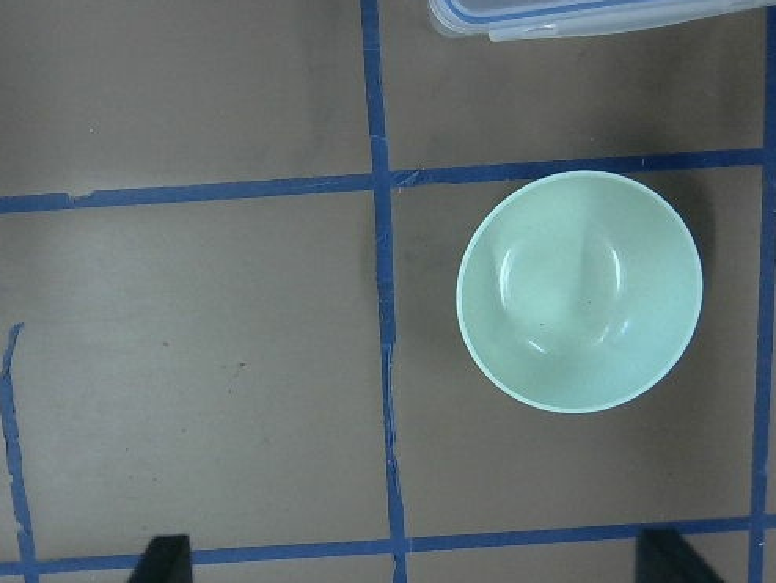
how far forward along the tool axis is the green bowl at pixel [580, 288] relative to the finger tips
Approx. 29.4 cm
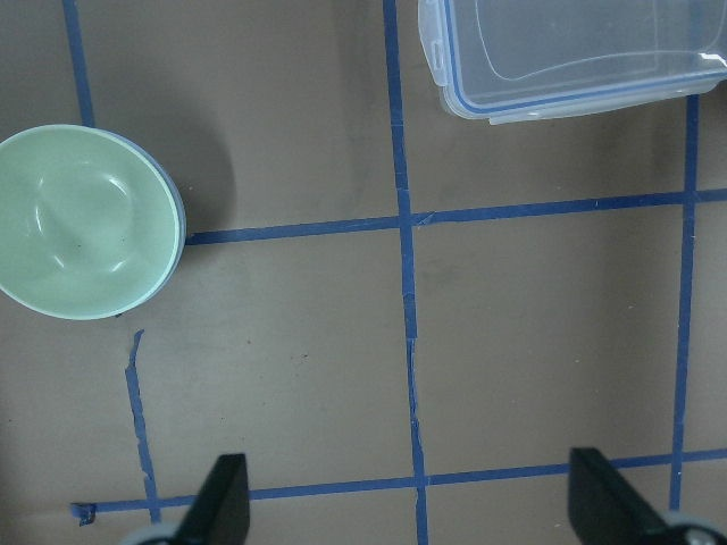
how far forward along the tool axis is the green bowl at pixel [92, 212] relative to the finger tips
Approx. 26.3 cm
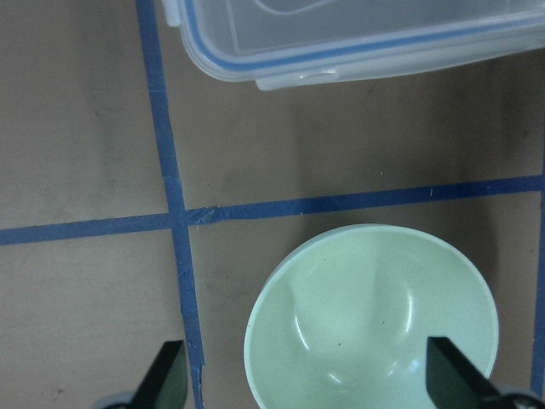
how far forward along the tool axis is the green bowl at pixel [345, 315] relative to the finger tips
Approx. 9.6 cm
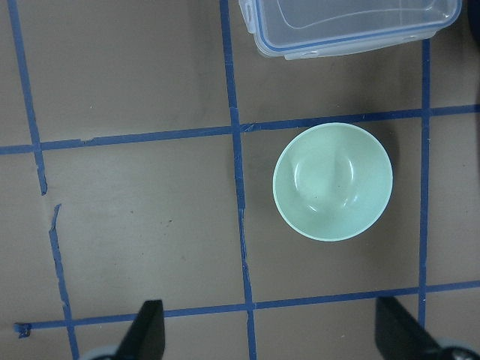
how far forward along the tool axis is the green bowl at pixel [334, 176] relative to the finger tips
Approx. 28.5 cm
